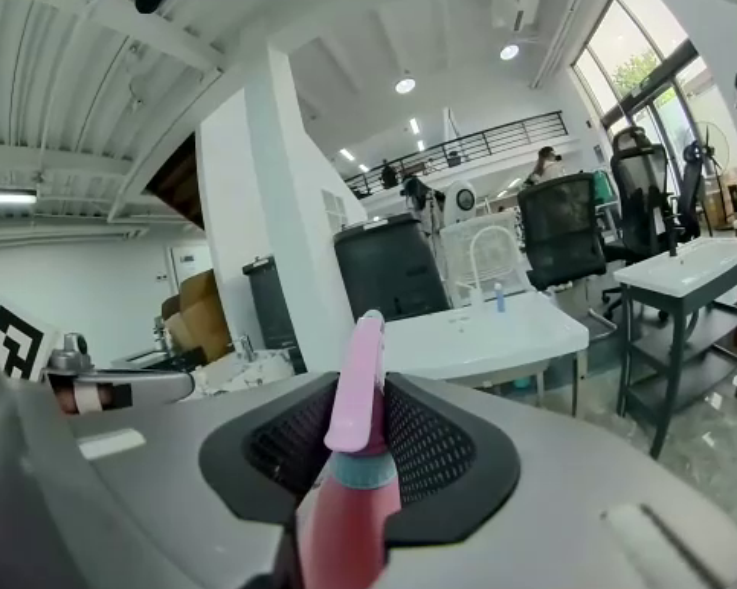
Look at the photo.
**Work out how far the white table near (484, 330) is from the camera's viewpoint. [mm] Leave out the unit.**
753

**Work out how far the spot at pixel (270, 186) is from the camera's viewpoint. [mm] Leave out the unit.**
974

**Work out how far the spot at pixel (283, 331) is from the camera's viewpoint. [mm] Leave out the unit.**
1493

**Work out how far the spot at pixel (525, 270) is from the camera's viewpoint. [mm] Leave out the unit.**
1264

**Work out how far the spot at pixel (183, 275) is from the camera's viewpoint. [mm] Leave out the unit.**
3533

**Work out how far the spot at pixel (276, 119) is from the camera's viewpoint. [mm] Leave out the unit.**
889

